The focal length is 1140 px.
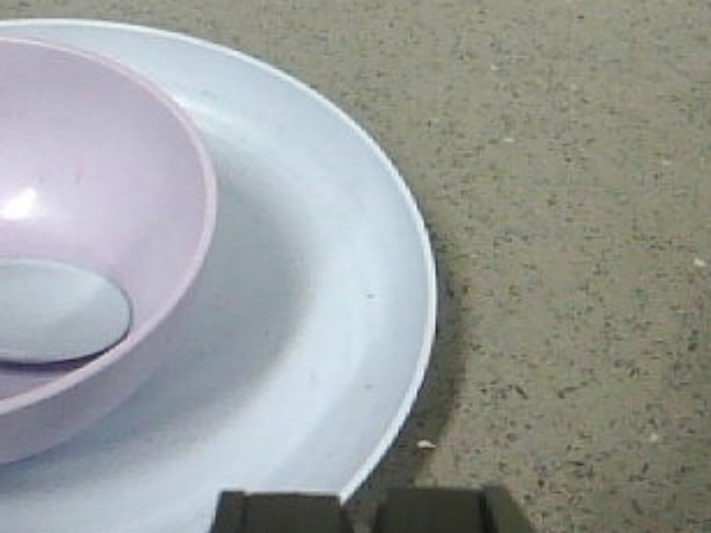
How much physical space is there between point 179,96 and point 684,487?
202 mm

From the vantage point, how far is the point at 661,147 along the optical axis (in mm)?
416

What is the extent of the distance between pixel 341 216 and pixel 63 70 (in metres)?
0.09

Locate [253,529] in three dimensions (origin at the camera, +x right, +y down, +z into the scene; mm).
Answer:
(-9, 23, 101)

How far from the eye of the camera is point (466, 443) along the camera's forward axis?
1.050ft

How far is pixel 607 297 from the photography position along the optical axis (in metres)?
0.36

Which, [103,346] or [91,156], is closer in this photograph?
[103,346]

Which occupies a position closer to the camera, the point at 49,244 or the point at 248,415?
the point at 248,415

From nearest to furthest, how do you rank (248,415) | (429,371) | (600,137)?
(248,415) → (429,371) → (600,137)

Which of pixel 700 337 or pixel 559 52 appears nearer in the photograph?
pixel 700 337

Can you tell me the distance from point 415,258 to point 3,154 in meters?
0.12

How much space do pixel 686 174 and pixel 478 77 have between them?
0.09 meters

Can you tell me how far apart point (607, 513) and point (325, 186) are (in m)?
0.13

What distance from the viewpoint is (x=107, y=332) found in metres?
0.32

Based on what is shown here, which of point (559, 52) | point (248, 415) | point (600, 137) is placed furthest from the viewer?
point (559, 52)

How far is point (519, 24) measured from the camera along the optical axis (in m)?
0.46

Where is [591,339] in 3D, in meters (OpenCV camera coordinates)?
(0.072, 0.022, 0.351)

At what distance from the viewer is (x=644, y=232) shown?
385 mm

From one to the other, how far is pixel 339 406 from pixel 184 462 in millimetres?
43

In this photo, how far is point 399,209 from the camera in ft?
1.13

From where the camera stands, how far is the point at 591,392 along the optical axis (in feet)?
1.11

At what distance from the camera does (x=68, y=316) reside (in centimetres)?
32.0

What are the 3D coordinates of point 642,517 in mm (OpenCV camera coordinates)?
(77, 68, 310)
